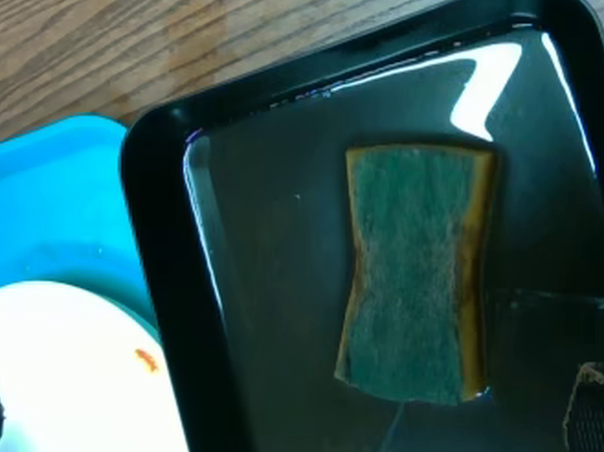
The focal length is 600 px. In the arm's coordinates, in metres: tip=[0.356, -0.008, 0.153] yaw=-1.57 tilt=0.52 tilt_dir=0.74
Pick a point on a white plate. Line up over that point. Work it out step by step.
White plate: at (92, 451)
Where the gripper would land: (415, 252)
Offset right in the picture ≈ -0.170 m
Offset up in the picture ≈ -0.123 m
Picture right, in the arm's axes = (cos(yaw), sin(yaw)) = (cos(-1.57), sin(-1.57)) = (0.001, -1.000)
Picture up, in the arm's axes = (-sin(yaw), cos(yaw)) = (1.000, 0.001)
Move = offset right · picture right + offset up · picture up = -0.170 · (0.001, -1.000) + (-0.123) · (1.000, 0.001) = (-0.123, 0.170) m
Target = tip + move = (0.356, -0.008) + (-0.123, 0.170) = (0.233, 0.162) m
Distance to move = √((-0.123)² + 0.170²) = 0.210 m
Lined up before moving (within 0.02 m)? 0.210 ≥ 0.02, so no
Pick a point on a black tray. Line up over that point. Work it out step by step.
Black tray: at (235, 179)
Where the gripper would land: (415, 252)
Offset right in the picture ≈ -0.085 m
Offset up in the picture ≈ 0.024 m
Picture right, in the arm's axes = (cos(yaw), sin(yaw)) = (cos(-1.57), sin(-1.57)) = (0.001, -1.000)
Picture up, in the arm's axes = (-sin(yaw), cos(yaw)) = (1.000, 0.001)
Move = offset right · picture right + offset up · picture up = -0.085 · (0.001, -1.000) + 0.024 · (1.000, 0.001) = (0.024, 0.085) m
Target = tip + move = (0.356, -0.008) + (0.024, 0.085) = (0.380, 0.077) m
Distance to move = √(0.024² + 0.085²) = 0.088 m
Lined up before moving (within 0.02 m)? 0.088 ≥ 0.02, so no
